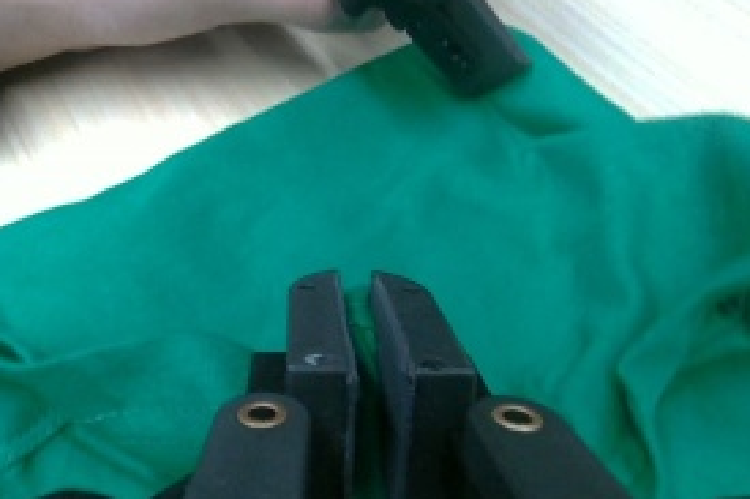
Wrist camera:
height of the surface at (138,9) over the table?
Its height is 4 cm.
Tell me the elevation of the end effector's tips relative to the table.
The drop is 6 cm.
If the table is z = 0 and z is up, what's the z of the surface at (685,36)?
It's 0 cm up.
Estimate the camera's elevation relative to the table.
The camera is at 15 cm.
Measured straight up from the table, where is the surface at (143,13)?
Its height is 4 cm.
